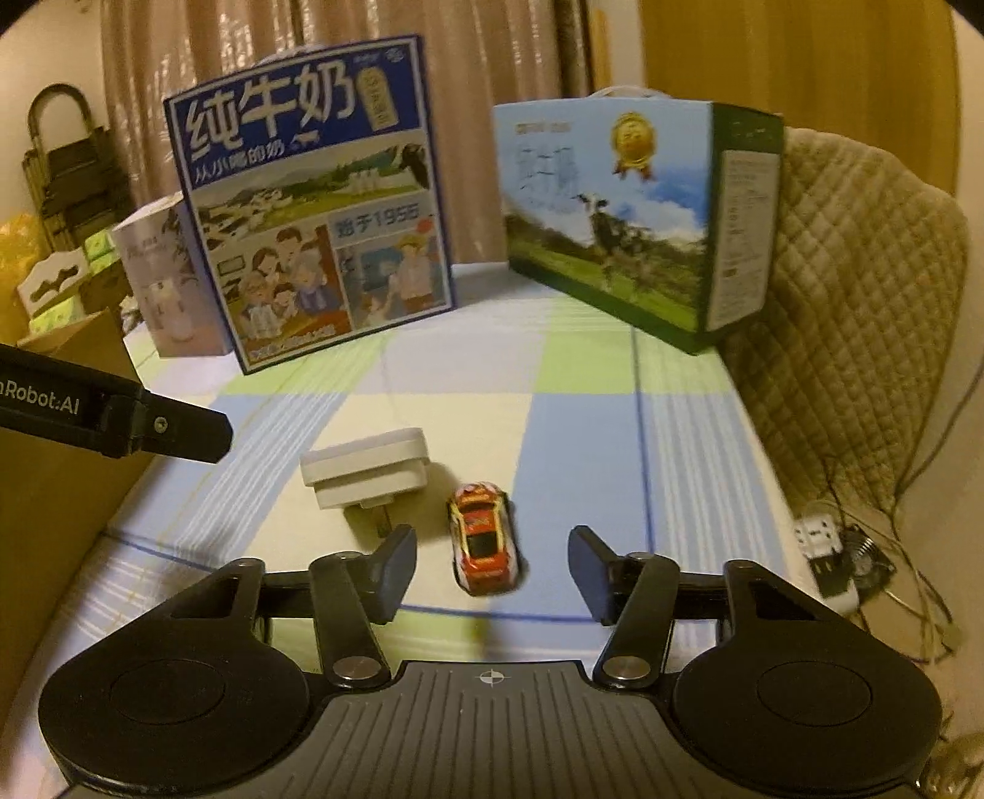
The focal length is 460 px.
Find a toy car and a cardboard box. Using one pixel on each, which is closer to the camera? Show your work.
Toy car: pixel (486, 562), depth ≈ 20.2 cm
Cardboard box: pixel (640, 206), depth ≈ 32.3 cm
Compare the depths: 20.2 < 32.3
Closer: toy car
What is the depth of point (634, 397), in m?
0.314
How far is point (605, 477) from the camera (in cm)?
25.9
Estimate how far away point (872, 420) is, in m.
0.503
